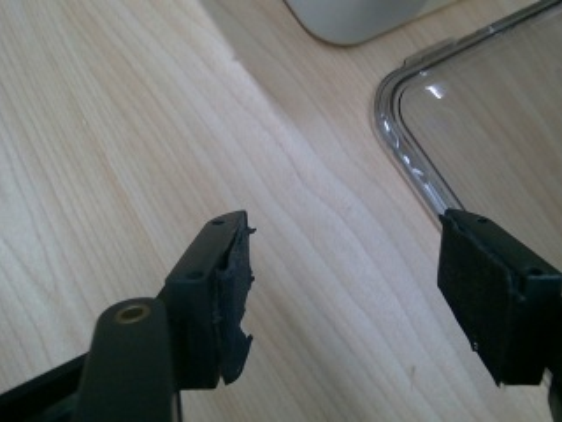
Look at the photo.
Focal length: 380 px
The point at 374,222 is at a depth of 7.0 inches.
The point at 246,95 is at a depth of 7.3 inches.
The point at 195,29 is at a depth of 7.5 inches.
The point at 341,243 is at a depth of 6.7 inches.
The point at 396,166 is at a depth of 7.4 inches.
